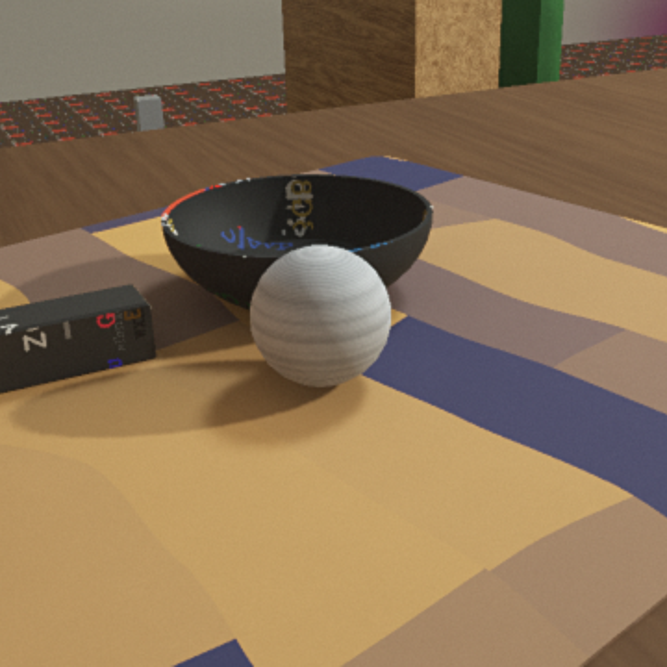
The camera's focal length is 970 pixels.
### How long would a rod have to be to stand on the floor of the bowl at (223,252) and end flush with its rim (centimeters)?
around 2.2 cm

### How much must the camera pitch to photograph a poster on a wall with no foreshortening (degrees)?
around 25°

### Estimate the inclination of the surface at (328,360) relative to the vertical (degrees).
around 14°

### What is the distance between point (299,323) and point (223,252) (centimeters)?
around 5.4 cm

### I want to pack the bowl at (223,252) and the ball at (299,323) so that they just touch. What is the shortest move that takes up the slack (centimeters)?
around 0.5 cm

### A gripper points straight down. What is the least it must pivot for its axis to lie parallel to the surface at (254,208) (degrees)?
around 25°

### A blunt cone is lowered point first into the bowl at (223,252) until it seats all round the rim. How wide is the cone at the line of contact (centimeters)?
around 9.0 cm

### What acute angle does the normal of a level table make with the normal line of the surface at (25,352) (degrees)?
around 90°

